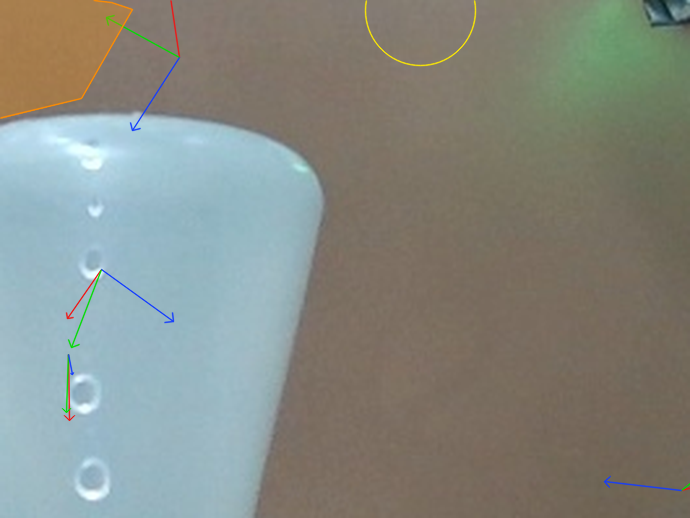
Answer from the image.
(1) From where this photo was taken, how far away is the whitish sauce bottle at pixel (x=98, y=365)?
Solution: Approximately 12.9 centimetres
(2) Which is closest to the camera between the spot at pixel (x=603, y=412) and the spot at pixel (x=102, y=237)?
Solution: The spot at pixel (x=102, y=237)
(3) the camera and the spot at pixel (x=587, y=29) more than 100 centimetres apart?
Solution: No
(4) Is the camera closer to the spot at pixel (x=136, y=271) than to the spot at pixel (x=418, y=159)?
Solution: Yes
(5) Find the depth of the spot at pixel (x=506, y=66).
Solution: Approximately 50.7 centimetres
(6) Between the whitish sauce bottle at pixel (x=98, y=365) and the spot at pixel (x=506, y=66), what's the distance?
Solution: Approximately 40.9 centimetres
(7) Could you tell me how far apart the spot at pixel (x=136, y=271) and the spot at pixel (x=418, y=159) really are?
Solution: Approximately 33.4 centimetres
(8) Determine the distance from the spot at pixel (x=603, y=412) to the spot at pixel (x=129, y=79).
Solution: Approximately 23.9 centimetres
